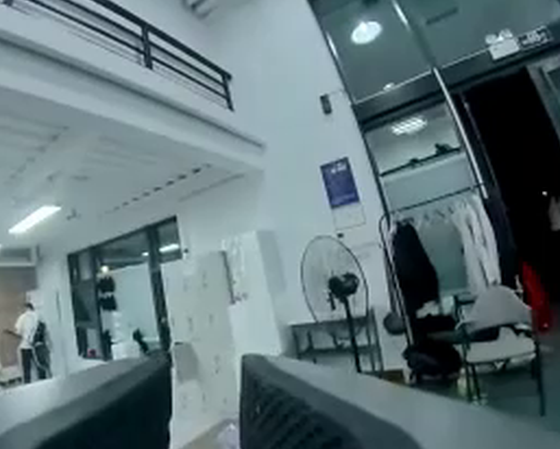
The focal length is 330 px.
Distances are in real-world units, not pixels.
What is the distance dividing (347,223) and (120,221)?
361.8 centimetres

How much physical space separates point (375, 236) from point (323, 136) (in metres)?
1.175

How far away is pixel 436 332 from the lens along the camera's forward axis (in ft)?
10.871

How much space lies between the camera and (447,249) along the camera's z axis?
10.578 ft

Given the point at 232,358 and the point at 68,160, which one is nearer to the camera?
the point at 68,160

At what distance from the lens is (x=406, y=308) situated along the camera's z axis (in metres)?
3.057

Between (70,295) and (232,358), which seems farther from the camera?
(70,295)

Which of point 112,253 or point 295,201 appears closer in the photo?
point 295,201

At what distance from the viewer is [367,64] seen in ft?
12.120

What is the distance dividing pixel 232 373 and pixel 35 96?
311.0 cm

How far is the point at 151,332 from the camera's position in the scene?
4.921 meters

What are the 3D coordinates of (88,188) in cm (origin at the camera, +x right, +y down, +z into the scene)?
(-238.6, -43.0, 365.3)

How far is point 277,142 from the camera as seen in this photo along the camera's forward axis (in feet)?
12.280

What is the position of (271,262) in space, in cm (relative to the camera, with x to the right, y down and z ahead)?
(-8.5, 39.9, 347.5)

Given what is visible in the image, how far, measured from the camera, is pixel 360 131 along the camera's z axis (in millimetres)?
3480

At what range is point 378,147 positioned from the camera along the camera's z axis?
3618 millimetres

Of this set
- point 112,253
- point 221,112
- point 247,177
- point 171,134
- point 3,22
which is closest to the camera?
point 3,22

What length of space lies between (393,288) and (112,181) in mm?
3397

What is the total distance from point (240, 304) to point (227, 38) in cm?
347.7

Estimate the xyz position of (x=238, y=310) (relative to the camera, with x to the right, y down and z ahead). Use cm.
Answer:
(-39.6, 87.0, 328.3)

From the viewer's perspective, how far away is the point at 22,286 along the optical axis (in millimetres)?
5411

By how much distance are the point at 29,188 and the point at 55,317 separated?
421.4 centimetres

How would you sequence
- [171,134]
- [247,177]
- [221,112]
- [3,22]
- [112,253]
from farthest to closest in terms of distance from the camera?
[112,253] > [247,177] > [221,112] > [171,134] > [3,22]
